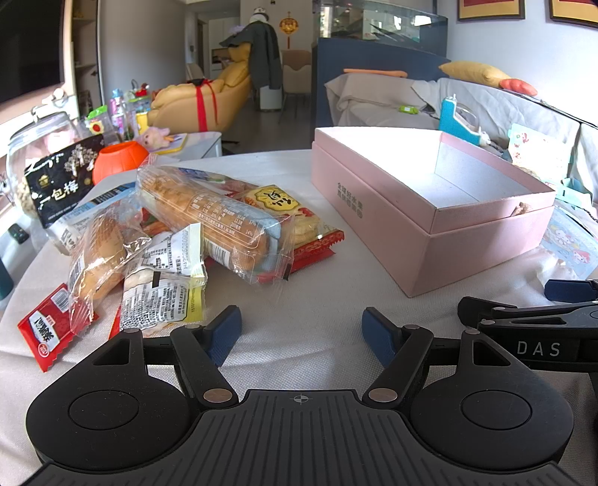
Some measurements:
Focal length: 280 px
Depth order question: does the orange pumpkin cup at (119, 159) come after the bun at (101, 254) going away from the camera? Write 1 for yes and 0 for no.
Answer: 1
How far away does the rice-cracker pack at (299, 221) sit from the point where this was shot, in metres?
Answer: Roughly 0.198 metres
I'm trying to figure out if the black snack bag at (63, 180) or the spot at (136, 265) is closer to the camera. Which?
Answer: The spot at (136, 265)
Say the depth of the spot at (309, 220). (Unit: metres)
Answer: Roughly 0.201 metres
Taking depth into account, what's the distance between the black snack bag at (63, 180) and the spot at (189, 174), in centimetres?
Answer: Roughly 56.0 centimetres
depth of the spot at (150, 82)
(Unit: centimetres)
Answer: Roughly 299.2 centimetres
